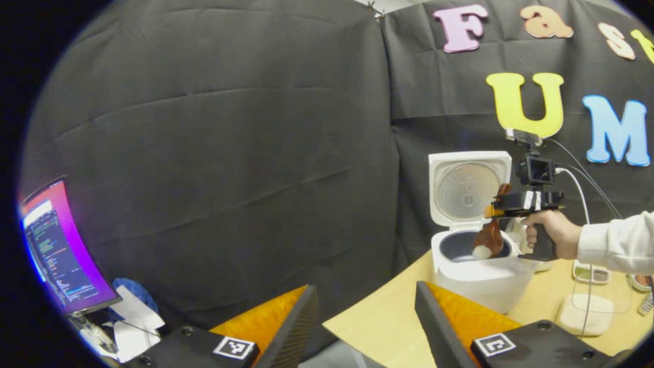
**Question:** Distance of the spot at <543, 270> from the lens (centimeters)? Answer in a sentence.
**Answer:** The spot at <543, 270> has a depth from the camera of 45.1 cm.

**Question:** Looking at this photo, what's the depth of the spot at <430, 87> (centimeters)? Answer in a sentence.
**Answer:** The camera sees the spot at <430, 87> at a depth of 97.4 cm.

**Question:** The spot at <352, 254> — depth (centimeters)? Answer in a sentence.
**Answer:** In this image, the depth of the spot at <352, 254> is roughly 103.4 cm.

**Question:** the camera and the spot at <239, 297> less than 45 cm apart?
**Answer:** nope

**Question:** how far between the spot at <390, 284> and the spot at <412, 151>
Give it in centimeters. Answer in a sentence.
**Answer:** The spot at <390, 284> and the spot at <412, 151> are 76.4 cm apart.

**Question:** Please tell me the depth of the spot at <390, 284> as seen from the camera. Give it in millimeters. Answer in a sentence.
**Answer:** Along the camera's viewing axis, the spot at <390, 284> is 654 mm out.

